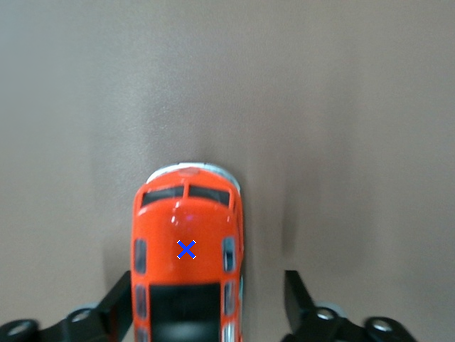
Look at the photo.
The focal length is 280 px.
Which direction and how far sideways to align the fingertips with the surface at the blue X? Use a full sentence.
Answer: The side-to-side move that centers the gripper on the surface at the blue X is 0.006 m left.
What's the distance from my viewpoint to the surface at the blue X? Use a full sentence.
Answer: The surface at the blue X has a depth from the camera of 0.108 m.
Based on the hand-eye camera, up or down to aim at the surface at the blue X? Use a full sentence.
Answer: In this camera frame, the fingers aim at the surface at the blue X once they move up.
